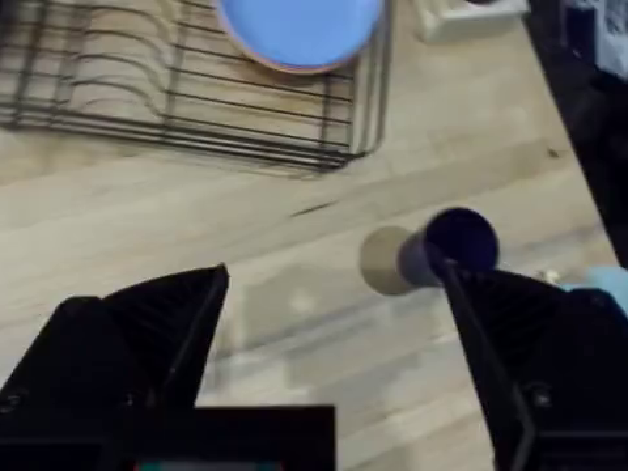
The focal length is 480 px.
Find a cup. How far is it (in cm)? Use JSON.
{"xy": [457, 237], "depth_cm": 48.3}
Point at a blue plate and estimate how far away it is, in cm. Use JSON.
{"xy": [302, 33], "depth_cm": 52.1}
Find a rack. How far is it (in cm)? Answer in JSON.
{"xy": [119, 69], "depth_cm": 51.3}
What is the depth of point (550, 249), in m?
0.564
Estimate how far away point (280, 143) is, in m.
0.526
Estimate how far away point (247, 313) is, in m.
0.486
